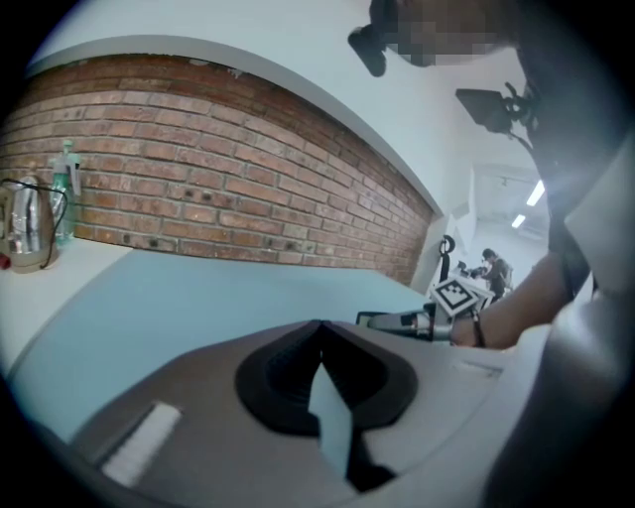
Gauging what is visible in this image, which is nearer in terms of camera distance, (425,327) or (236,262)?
(425,327)

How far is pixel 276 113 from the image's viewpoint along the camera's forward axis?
1.396ft

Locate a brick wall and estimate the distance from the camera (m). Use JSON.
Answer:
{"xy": [227, 189], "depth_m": 0.434}

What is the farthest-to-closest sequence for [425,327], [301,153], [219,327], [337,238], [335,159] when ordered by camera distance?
[337,238] → [335,159] → [301,153] → [219,327] → [425,327]

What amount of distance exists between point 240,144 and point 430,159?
3.795 ft

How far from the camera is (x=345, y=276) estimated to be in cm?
72.6

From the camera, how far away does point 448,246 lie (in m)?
1.185

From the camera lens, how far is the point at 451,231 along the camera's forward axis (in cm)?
141.2

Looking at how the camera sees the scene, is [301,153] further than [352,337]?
Yes

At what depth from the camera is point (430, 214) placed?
53.40 inches

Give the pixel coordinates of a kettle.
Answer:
(28, 224)

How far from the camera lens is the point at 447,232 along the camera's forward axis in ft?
4.341

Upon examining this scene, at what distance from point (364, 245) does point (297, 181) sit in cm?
54.1

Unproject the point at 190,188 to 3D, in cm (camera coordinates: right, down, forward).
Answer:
(-40.1, -19.5, 37.0)

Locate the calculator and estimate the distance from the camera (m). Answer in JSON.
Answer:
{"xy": [365, 319], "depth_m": 0.273}

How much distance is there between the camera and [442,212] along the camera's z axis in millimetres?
1236

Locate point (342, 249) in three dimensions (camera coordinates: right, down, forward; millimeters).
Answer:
(128, -2, 788)

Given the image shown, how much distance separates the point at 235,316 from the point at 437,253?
1782 millimetres

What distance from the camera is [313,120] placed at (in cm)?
50.1

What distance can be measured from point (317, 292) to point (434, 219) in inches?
63.54
